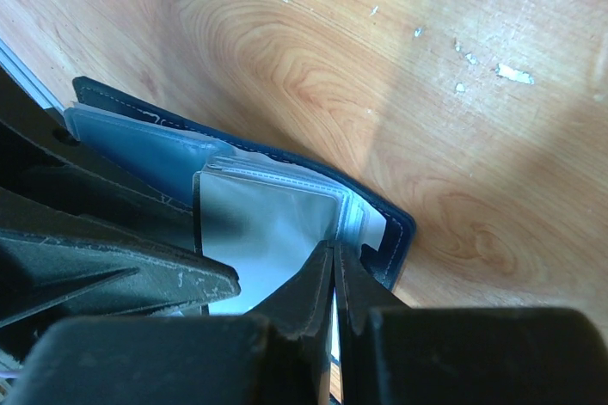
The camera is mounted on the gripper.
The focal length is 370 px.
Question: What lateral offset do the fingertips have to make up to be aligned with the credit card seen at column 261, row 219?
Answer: Left by 22 millimeters

